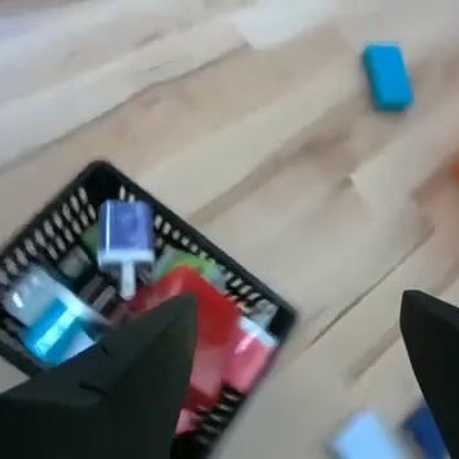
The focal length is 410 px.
Question: I'm curious how long the blue block at (393,94) is.
Options: 3.4 cm | 6.6 cm
Answer: 6.6 cm

